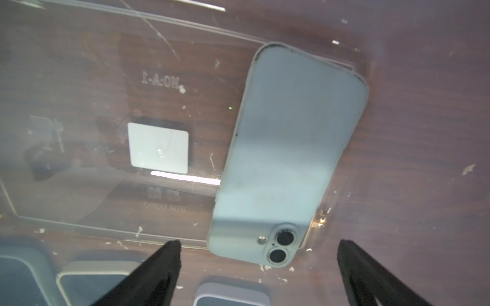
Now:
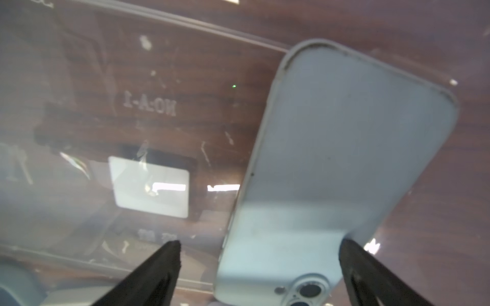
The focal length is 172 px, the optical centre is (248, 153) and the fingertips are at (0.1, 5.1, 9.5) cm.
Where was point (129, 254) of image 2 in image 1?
[138, 212]
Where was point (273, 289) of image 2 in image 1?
[256, 240]
